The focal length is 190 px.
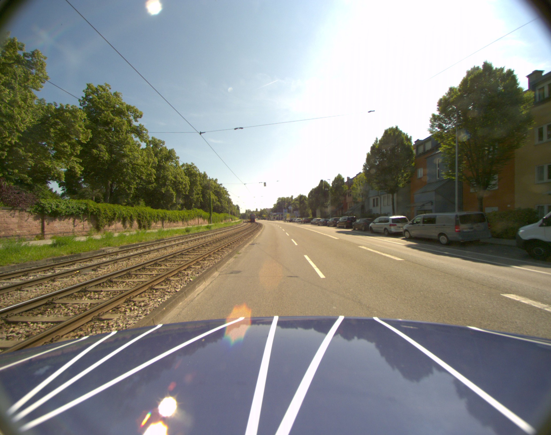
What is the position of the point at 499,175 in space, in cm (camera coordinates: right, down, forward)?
(1561, -305, 1356)

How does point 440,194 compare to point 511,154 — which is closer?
point 511,154

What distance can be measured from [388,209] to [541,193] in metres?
17.1

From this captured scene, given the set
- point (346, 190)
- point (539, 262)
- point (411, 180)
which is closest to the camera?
point (539, 262)

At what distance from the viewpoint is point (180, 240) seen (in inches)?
593

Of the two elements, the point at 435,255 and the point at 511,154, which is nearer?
the point at 435,255

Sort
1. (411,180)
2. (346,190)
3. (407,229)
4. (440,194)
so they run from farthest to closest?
(346,190) → (411,180) → (440,194) → (407,229)

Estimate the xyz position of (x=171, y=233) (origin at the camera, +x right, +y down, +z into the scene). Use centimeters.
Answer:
(-922, 124, 1691)

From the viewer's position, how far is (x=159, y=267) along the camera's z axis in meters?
6.99

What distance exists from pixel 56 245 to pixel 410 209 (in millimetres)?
34476

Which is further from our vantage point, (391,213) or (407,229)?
(391,213)

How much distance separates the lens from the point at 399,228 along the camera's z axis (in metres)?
16.3

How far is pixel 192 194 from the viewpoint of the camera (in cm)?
4710

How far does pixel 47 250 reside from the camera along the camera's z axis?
8.54 metres

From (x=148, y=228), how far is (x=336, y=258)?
24805 mm

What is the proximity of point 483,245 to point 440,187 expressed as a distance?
381 inches

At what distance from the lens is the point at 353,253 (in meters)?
8.59

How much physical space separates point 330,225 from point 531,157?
2306 cm

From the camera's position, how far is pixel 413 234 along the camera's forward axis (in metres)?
14.1

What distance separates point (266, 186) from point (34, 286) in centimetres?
2021

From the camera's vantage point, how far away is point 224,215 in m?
67.0

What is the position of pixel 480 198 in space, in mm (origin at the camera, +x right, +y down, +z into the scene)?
(15287, -1622, 14510)

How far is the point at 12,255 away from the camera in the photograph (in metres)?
7.12
